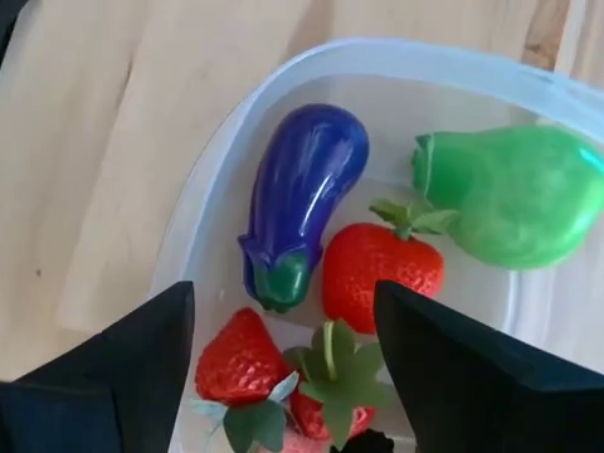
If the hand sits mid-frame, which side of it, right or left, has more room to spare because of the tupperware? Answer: left
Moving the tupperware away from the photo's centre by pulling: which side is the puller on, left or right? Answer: right
